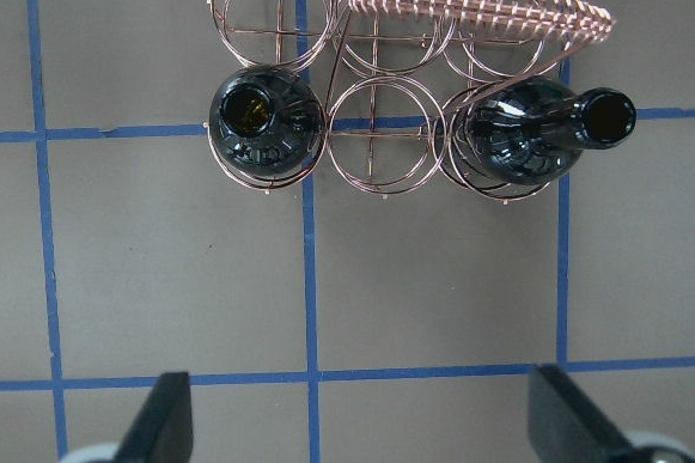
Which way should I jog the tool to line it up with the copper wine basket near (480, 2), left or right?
Right
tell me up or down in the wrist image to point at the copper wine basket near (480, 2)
Up
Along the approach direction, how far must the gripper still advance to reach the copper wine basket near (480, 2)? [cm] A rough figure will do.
3 cm
